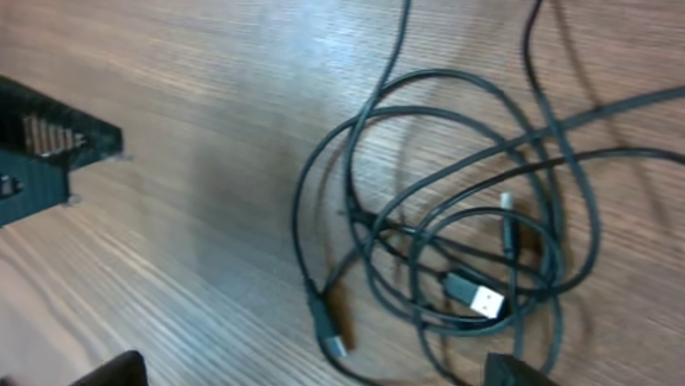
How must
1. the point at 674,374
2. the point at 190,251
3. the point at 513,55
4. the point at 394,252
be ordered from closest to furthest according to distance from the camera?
the point at 674,374
the point at 513,55
the point at 394,252
the point at 190,251

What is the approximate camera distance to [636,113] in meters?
0.206

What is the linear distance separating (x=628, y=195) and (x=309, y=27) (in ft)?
0.662

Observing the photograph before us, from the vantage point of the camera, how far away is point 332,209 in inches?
10.91

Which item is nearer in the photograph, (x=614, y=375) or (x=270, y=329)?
(x=614, y=375)

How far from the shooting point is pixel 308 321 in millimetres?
282

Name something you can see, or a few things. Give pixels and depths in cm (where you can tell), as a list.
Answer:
- silvery plug (487, 298): 22.2 cm
- cables (465, 266)

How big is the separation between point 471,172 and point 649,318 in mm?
102

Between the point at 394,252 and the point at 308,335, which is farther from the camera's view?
the point at 308,335

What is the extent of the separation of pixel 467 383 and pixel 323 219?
0.400 ft

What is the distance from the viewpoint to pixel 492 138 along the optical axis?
0.234 m

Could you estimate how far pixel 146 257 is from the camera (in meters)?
0.357

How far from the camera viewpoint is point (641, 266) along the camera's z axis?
202 mm

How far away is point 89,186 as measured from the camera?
0.399m

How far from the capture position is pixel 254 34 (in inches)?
12.29

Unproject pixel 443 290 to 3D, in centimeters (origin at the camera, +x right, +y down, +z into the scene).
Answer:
(5.4, 5.2, 24.2)

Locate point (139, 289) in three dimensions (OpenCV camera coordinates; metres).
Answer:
(-0.167, 0.079, 0.360)

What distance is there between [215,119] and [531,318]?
24.1 centimetres
